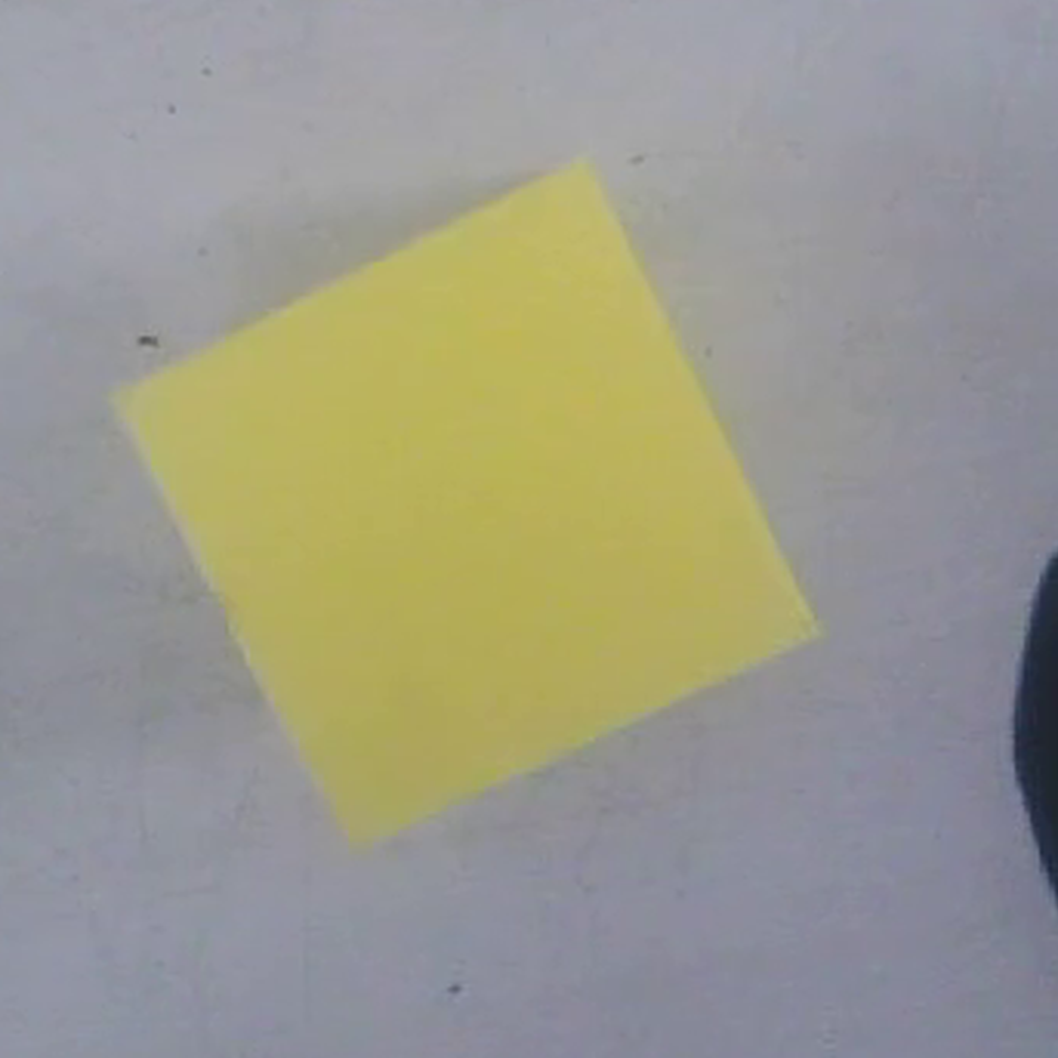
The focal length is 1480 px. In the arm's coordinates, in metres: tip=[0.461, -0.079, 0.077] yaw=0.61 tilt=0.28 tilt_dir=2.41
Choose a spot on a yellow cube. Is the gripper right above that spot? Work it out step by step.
Yellow cube: pixel (467, 495)
Going straight down, the gripper lands at: (464, 610)
Offset right in the image ≈ 0.000 m
Offset up in the image ≈ 0.014 m
Image right, in the arm's axes = (cos(yaw), sin(yaw)) = (cos(0.61), sin(0.61)) = (0.820, 0.573)
Image up, in the arm's axes = (-sin(yaw), cos(yaw)) = (-0.573, 0.820)
Move = offset right · image right + offset up · image up = 0.000 · (0.820, 0.573) + 0.014 · (-0.573, 0.820) = (-0.008, 0.011) m
Target = tip + move = (0.461, -0.079) + (-0.008, 0.011) = (0.453, -0.068) m
Length of the move = √((-0.008)² + 0.011²) = 0.014 m
Lined up (within 0.02 m)? 0.014 < 0.02, so yes
